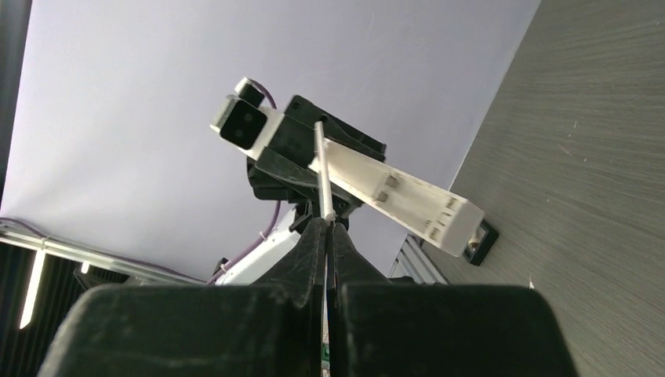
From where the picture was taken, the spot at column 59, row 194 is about 76.6 centimetres away.
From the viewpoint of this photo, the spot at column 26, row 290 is 305.9 centimetres away.
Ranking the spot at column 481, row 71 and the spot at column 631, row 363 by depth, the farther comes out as the spot at column 481, row 71.
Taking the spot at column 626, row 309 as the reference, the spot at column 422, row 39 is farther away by 39.3 centimetres.
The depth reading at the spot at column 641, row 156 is 39.0 centimetres.
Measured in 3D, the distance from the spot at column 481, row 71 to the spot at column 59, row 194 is 100.8 centimetres.
